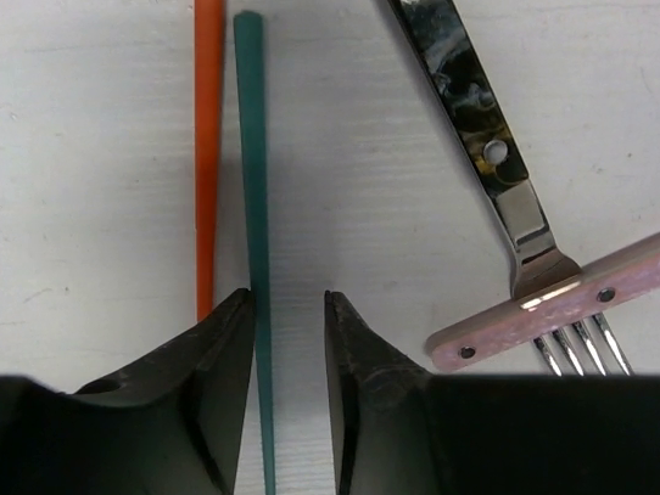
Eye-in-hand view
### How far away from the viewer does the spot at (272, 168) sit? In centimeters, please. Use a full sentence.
Measured from the camera, the spot at (272, 168) is 13.4 centimeters away.

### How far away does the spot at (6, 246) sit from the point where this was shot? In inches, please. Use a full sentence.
The distance between the lens and the spot at (6, 246) is 5.5 inches.

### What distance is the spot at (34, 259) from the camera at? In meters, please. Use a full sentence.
The camera sees the spot at (34, 259) at a depth of 0.142 meters.

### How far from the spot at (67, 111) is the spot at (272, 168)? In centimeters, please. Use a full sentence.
The actual distance between the spot at (272, 168) and the spot at (67, 111) is close to 5.6 centimeters.

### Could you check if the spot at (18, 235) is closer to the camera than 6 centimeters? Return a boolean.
False

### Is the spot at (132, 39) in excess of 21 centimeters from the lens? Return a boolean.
False

